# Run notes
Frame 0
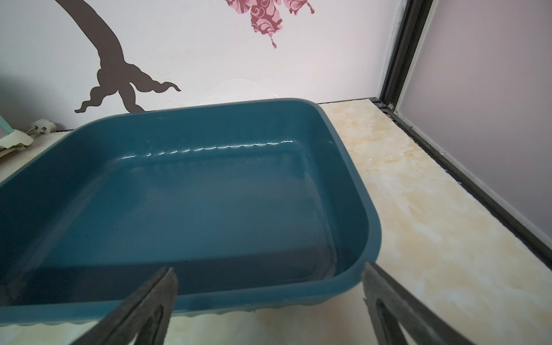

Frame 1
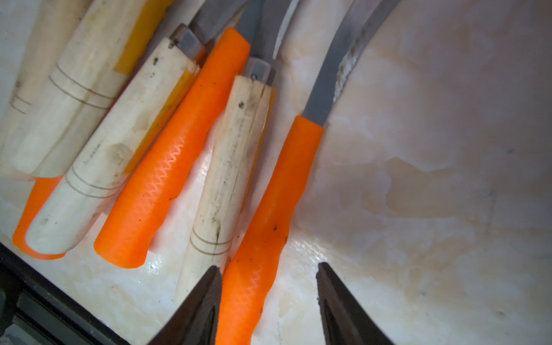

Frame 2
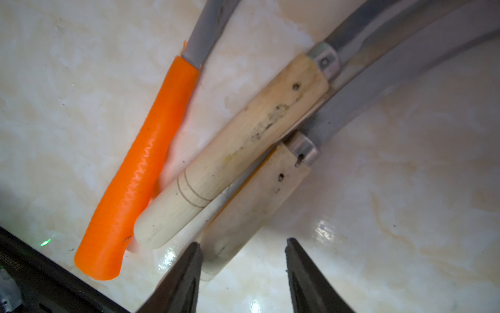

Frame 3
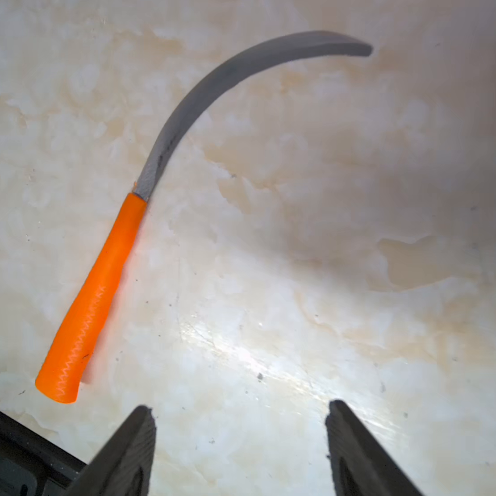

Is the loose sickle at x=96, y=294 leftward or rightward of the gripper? left
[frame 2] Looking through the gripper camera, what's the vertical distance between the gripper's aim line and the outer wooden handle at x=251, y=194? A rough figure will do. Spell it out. up three centimetres
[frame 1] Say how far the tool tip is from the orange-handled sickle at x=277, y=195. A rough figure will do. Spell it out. four centimetres
